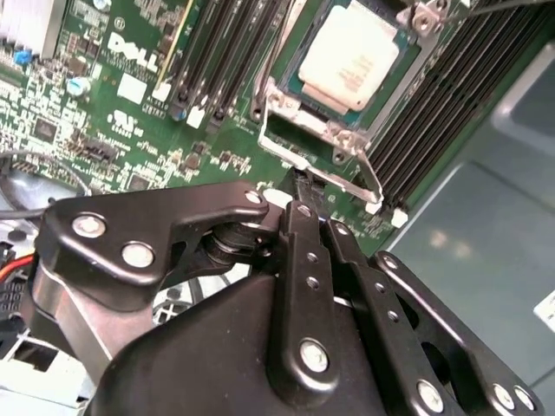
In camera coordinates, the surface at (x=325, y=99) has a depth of 18.7 cm.
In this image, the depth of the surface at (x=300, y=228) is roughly 11.3 cm.
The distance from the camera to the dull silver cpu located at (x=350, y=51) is 17.5 cm.
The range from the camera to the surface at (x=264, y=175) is 21.3 cm.
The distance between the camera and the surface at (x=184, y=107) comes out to 17.5 cm.
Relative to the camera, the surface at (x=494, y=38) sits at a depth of 18.1 cm.
